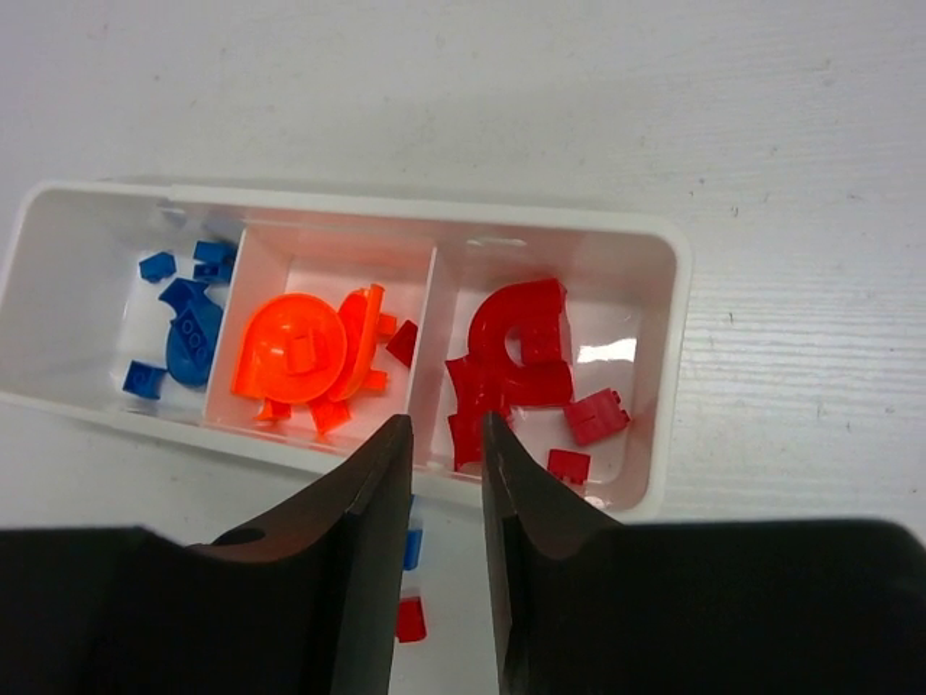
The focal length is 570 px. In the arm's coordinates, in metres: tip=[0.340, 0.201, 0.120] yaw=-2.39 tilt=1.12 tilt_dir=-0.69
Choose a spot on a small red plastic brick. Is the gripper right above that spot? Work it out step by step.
Small red plastic brick: at (596, 416)
Spot straight below the gripper: (514, 447)
Offset right in the image ≈ 0.035 m
Offset up in the image ≈ 0.010 m
Image right, in the arm's axes = (cos(yaw), sin(yaw)) = (cos(-2.39), sin(-2.39)) = (-0.731, -0.683)
Image up, in the arm's axes = (-sin(yaw), cos(yaw)) = (0.683, -0.731)
Move = offset right × image right + offset up × image up = 0.035 × (-0.731, -0.683) + 0.010 × (0.683, -0.731) = (-0.019, -0.031) m
Goal = tip + move = (0.340, 0.201) + (-0.019, -0.031) = (0.321, 0.170) m
Distance to move = √((-0.019)² + (-0.031)²) = 0.036 m
Lined up (within 0.02 m)? 0.036 ≥ 0.02, so no
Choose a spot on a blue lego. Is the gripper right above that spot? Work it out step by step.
Blue lego: at (159, 267)
Spot straight below the gripper: (514, 447)
Offset right in the image ≈ -0.179 m
Offset up in the image ≈ 0.094 m
Image right, in the arm's axes = (cos(yaw), sin(yaw)) = (cos(-2.39), sin(-2.39)) = (-0.731, -0.683)
Image up, in the arm's axes = (-sin(yaw), cos(yaw)) = (0.683, -0.731)
Move = offset right × image right + offset up × image up = -0.179 × (-0.731, -0.683) + 0.094 × (0.683, -0.731) = (0.195, 0.054) m
Goal = tip + move = (0.340, 0.201) + (0.195, 0.054) = (0.535, 0.255) m
Distance to move = √(0.195² + 0.054²) = 0.202 m
Lined up (within 0.02 m)? 0.202 ≥ 0.02, so no
